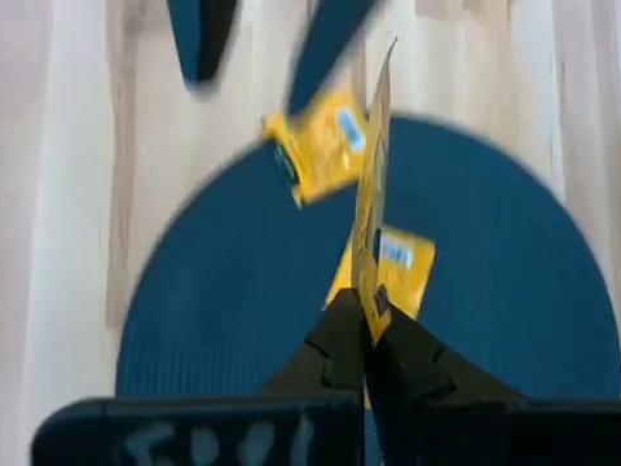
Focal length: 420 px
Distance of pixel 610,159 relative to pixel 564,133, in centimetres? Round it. 5 centimetres
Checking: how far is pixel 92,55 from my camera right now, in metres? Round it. 0.29 metres
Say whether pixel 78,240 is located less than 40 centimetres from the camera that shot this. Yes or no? yes
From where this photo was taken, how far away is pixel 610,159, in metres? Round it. 0.36 metres
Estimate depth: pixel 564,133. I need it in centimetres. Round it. 35 centimetres
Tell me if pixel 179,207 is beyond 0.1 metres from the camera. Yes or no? yes
